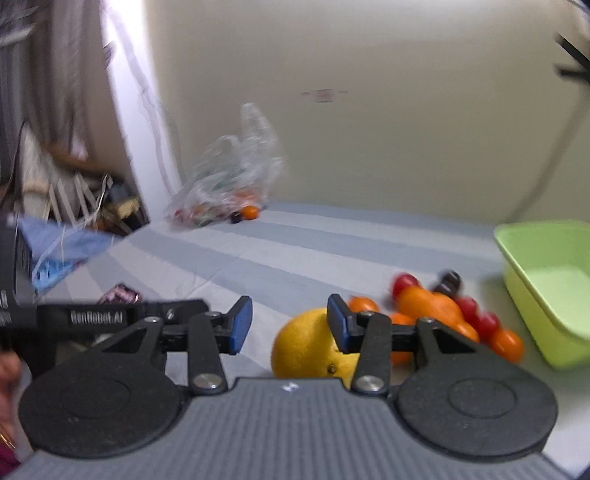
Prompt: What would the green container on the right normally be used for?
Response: It is normally used for holding or carrying small items, such as fruit or vegetables.

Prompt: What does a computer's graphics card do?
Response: It processes and renders images and video so that they can be shown on a screen.

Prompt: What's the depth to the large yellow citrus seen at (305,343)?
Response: 0.138 m

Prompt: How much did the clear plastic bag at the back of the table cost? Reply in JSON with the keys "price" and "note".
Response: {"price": null, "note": "The photo can't show what the bag cost, so I can't tell."}

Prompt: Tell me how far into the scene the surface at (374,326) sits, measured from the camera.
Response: 0.089 m

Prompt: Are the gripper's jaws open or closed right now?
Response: They are open.

